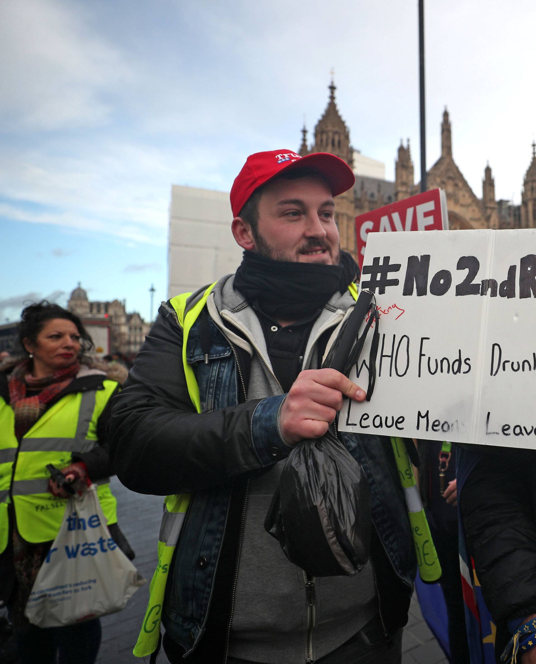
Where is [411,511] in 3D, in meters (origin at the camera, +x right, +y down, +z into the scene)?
(0.47, 0.59, 1.48)

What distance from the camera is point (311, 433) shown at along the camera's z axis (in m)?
1.08

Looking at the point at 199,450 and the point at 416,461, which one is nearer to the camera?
the point at 199,450

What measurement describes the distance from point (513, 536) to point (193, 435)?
0.86 metres

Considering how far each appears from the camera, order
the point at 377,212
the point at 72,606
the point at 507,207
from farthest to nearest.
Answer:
the point at 507,207, the point at 377,212, the point at 72,606

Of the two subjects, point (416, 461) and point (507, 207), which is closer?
point (416, 461)

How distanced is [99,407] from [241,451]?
194 centimetres

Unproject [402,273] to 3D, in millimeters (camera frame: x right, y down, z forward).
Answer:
(368, -159, 1231)

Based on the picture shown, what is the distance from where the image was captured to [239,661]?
1.33m

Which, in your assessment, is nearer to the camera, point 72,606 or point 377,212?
point 72,606

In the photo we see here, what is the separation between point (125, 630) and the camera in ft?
10.9

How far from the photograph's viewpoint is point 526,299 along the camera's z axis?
3.70ft

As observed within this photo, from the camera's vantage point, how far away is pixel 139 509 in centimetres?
609

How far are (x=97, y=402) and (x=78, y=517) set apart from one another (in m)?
0.68

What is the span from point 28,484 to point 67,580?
575 millimetres

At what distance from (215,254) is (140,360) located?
35053 millimetres

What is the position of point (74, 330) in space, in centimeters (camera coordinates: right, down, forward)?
(-133, -1, 308)

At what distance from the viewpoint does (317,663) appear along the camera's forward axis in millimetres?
1341

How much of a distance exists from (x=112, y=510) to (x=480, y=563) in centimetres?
233

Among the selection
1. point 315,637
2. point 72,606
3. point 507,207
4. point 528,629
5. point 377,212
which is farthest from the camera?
point 507,207

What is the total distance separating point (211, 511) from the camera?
1.35 meters

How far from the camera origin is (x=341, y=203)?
3881 centimetres

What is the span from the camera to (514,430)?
41.9 inches
